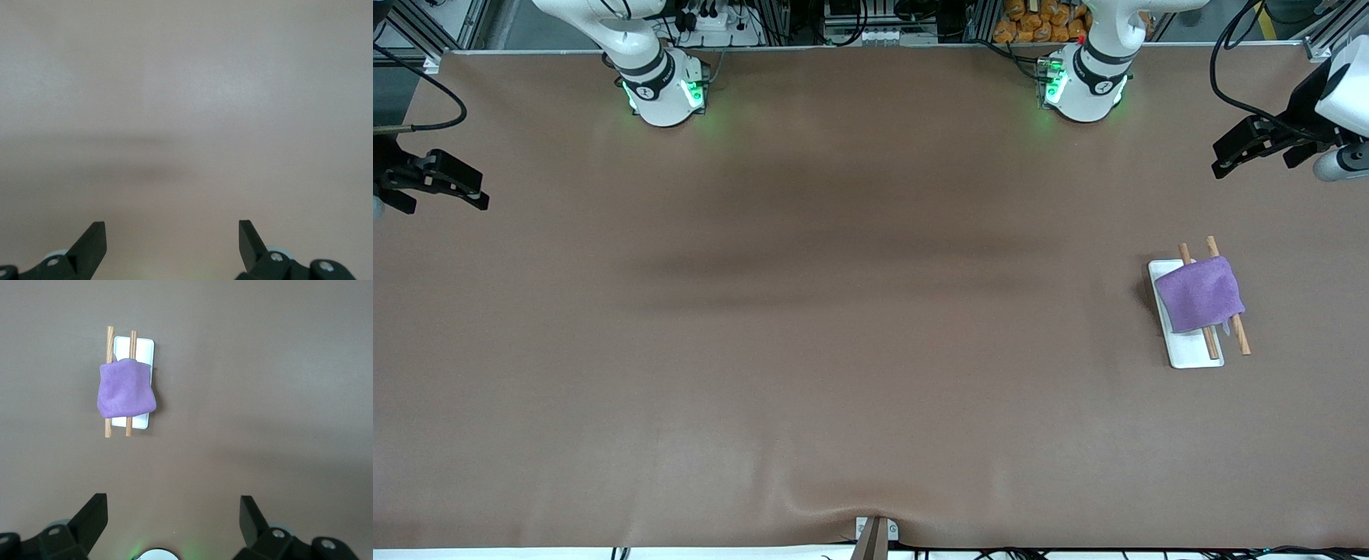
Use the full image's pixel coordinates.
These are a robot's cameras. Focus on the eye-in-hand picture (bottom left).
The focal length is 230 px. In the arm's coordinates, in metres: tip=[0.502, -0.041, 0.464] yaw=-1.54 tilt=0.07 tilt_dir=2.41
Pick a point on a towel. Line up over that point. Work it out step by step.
Towel: at (126, 390)
Going straight down, the gripper lands at: (193, 421)
Gap right in the picture: about -0.142 m
Gap up in the picture: about 0.089 m
Picture right, in the arm's axes = (cos(yaw), sin(yaw)) = (cos(-1.54), sin(-1.54)) = (0.031, -1.000)
Picture up, in the arm's axes = (-sin(yaw), cos(yaw)) = (1.000, 0.031)
Move = gap right * picture right + gap up * picture up = -0.142 * (0.031, -1.000) + 0.089 * (1.000, 0.031) = (0.085, 0.145) m
New position = tip + move = (0.502, -0.041) + (0.085, 0.145) = (0.587, 0.104) m
Distance to move = sqrt(0.085^2 + 0.145^2) = 0.168 m
Lined up to begin with (within 0.02 m)? 0.168 >= 0.02, so no
